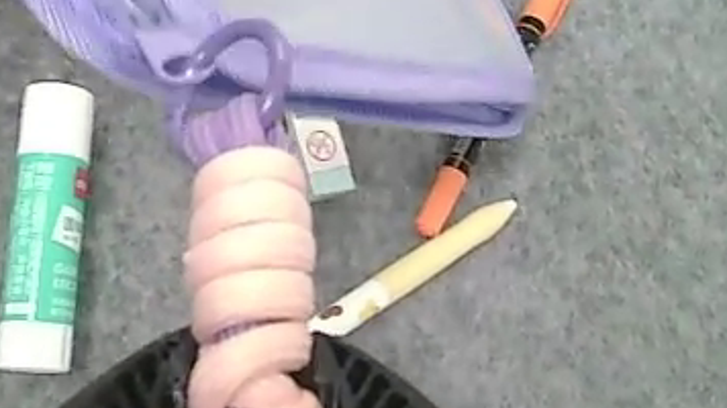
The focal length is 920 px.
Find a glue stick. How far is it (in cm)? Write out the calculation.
Pixel: (43, 229)
Opposite edges: (31, 371), (62, 83)
Apparent size = sqrt((62 - 31)^2 + (371 - 83)^2) = 290 px
Actual size ≈ 8.1 cm
Depth = focal length * actual size / apparent size = 920 * 8.1 / 290 = 25.7 cm
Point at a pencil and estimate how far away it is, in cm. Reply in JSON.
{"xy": [417, 270], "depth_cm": 31.1}
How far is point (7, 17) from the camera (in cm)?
27.6
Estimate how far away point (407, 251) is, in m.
0.32
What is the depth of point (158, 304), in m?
0.28
